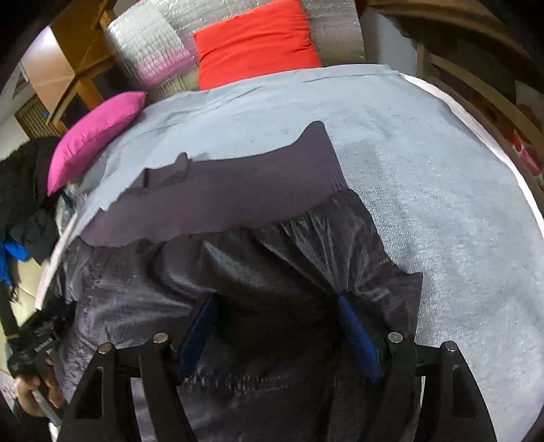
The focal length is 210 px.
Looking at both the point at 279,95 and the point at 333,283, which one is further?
the point at 279,95

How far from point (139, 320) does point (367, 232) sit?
0.173m

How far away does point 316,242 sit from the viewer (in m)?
0.134

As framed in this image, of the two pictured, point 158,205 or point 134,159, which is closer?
point 158,205

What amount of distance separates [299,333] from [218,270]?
0.064 metres

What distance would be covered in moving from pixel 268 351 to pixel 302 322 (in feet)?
0.085

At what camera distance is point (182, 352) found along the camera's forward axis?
65 millimetres

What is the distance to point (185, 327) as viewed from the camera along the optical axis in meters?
0.078

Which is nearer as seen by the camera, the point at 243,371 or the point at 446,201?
the point at 243,371

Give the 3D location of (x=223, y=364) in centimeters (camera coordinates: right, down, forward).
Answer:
(-3.0, 7.3, 10.2)

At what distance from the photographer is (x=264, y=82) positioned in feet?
1.316

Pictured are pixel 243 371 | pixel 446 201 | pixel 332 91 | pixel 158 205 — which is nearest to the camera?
pixel 243 371

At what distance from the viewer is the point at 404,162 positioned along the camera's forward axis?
0.576 feet

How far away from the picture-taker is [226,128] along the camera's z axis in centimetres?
31.4

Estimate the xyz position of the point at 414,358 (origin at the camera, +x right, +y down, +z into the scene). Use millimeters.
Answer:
(50, 44, 53)

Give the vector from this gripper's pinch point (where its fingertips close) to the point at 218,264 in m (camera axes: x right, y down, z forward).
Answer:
(-0.038, -0.019, 0.002)

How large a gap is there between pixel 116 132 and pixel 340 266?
648 millimetres

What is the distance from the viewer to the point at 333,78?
0.337 metres

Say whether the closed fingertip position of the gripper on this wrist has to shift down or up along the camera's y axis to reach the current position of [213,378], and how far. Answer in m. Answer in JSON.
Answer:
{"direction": "down", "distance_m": 0.045}

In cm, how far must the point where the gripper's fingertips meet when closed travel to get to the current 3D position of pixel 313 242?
4.2

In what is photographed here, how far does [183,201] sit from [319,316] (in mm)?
165

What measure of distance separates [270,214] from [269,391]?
0.129 meters

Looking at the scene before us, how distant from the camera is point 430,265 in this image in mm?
126

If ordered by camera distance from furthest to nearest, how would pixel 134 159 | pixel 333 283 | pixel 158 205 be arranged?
pixel 134 159 > pixel 158 205 > pixel 333 283

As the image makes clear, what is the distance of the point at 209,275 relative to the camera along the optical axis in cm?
12.8

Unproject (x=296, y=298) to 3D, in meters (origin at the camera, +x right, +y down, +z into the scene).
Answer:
(0.012, 0.035, 0.117)

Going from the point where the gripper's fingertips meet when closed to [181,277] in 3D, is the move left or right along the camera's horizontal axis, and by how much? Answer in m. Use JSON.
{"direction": "left", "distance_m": 0.065}
